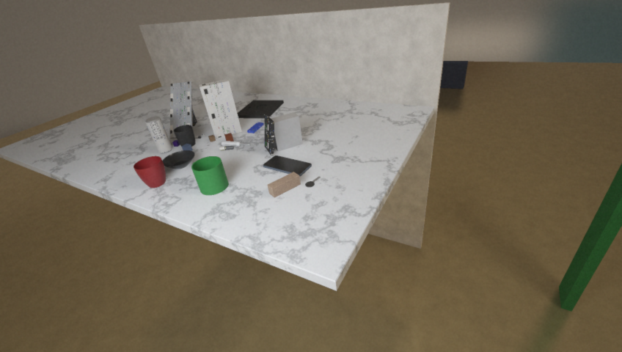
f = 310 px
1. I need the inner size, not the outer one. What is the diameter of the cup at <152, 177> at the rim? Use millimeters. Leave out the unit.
79
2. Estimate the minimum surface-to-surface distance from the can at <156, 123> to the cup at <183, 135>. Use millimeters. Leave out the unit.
26
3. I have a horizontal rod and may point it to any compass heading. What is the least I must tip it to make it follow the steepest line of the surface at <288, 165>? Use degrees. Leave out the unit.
0
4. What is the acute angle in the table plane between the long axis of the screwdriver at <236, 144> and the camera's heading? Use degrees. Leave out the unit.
69
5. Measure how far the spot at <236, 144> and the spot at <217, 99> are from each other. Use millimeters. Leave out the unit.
194
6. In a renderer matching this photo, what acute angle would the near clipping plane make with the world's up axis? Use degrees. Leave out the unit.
33
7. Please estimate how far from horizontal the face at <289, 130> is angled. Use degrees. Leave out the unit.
90
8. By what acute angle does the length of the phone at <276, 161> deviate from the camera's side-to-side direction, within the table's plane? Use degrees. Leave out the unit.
32
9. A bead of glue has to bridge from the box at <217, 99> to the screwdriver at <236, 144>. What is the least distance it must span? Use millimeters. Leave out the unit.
78
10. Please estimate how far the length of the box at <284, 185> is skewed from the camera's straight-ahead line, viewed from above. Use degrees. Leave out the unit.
57
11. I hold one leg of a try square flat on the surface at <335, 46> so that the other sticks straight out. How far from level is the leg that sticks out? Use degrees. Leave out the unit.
0
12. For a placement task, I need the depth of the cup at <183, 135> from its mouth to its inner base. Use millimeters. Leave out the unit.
62
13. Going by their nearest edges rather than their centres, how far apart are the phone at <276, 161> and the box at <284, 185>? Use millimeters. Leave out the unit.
22
